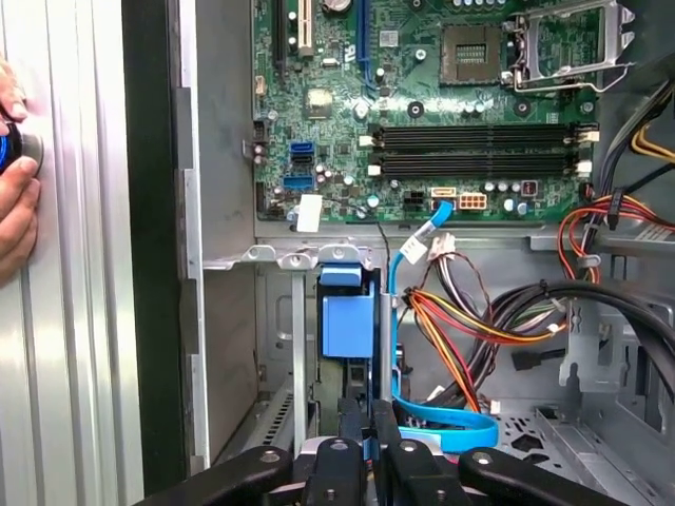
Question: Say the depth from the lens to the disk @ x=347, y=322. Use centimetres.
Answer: ~17.6 centimetres.

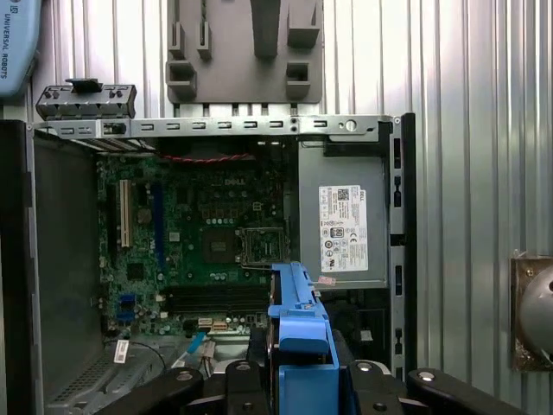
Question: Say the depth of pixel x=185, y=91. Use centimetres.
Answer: ~43.4 centimetres.

